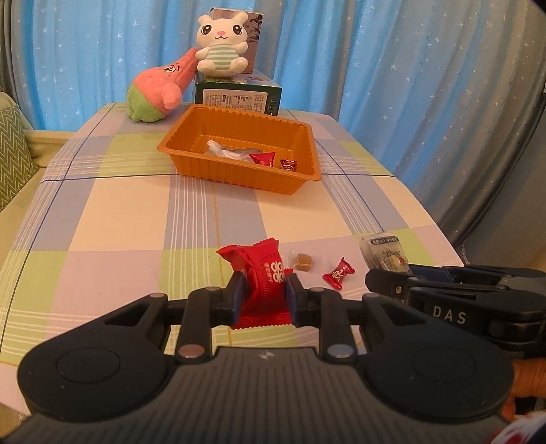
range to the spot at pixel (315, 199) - 0.464 m
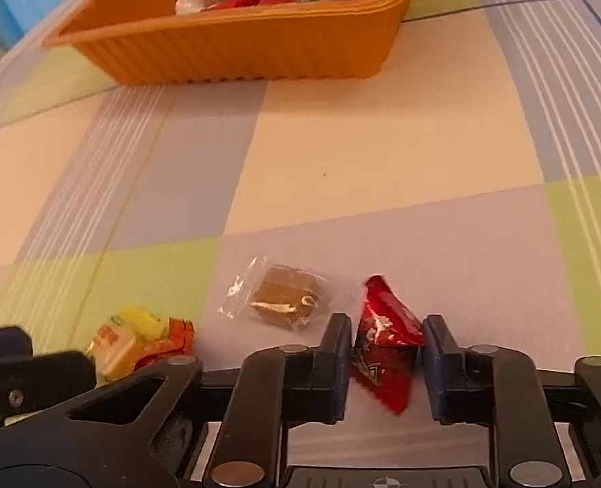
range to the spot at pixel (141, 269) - 0.240 m
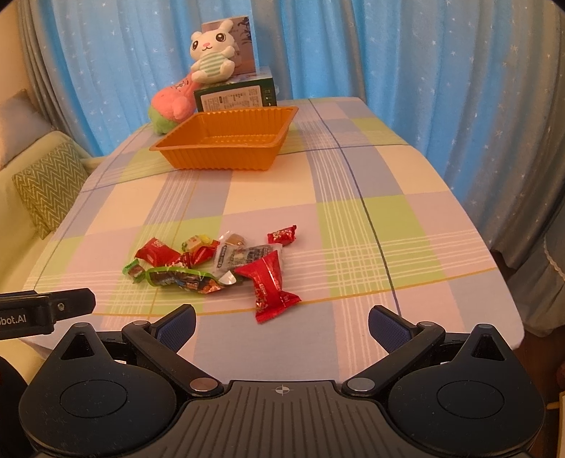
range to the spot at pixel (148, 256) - 0.344 m
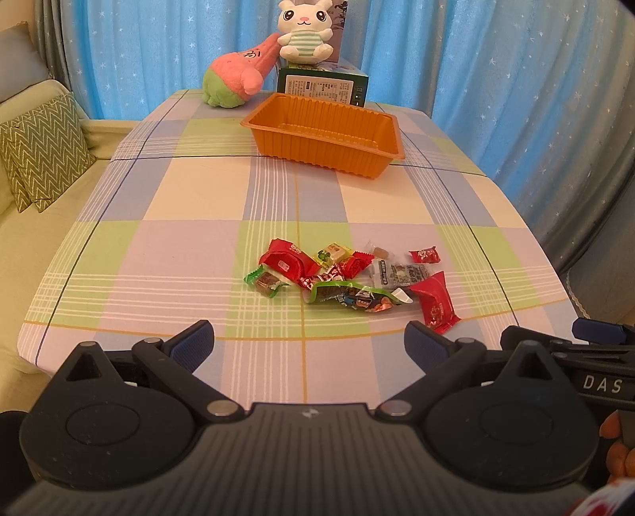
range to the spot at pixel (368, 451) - 0.047 m
